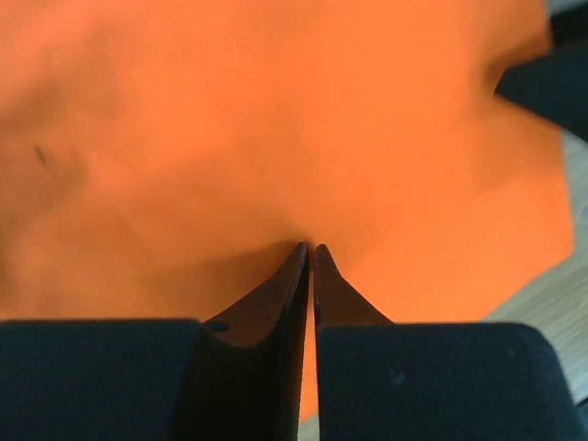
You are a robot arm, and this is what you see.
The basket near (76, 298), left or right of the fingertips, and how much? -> No basket in view, so I can't say.
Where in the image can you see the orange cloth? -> (264, 107)
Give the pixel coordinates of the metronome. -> I don't see the metronome anywhere in the frame.
